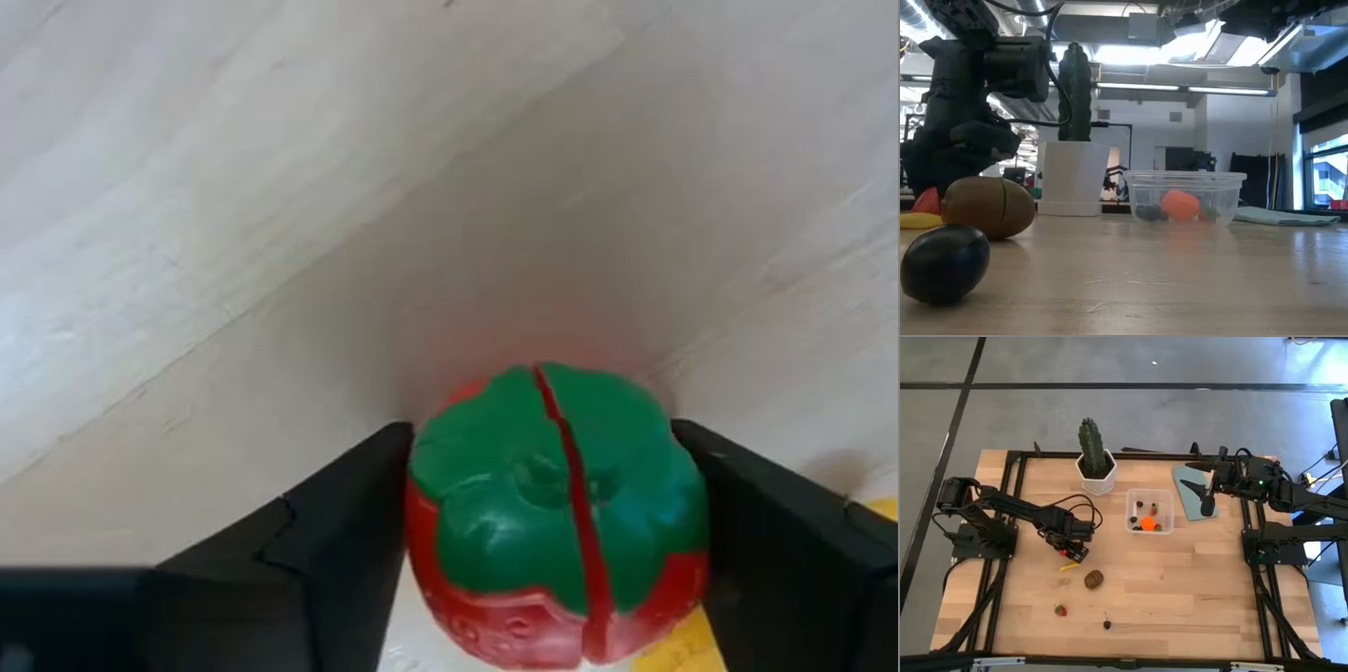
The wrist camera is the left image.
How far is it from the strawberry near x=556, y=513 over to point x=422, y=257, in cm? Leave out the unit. 5.0
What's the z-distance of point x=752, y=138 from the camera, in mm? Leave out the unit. 97
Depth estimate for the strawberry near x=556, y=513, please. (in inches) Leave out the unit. 3.1
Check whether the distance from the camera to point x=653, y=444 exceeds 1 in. yes
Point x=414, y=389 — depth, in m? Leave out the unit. 0.115
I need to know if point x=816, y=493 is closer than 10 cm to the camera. yes
